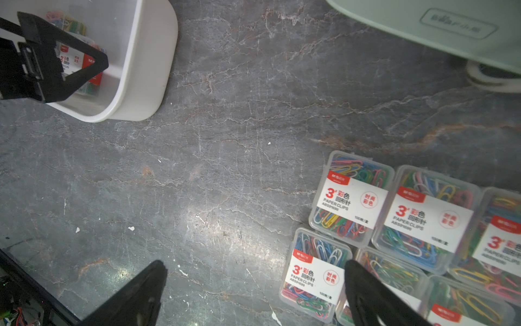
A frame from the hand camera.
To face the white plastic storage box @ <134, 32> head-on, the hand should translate 110 mm left and 113 mm up.
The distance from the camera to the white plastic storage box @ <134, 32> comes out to 164 mm.
